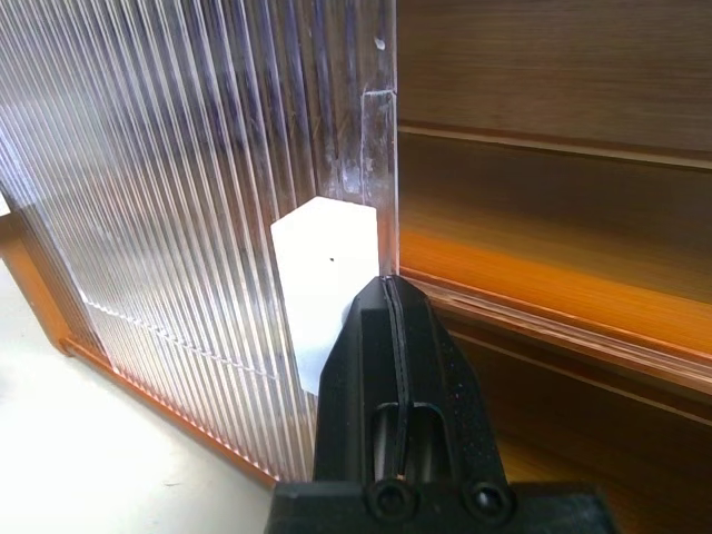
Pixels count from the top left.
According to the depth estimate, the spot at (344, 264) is 4.1 in from the camera.
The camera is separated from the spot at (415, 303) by 3.7 in.
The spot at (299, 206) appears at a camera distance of 4.4 in.
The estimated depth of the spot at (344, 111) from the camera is 3.9 in.
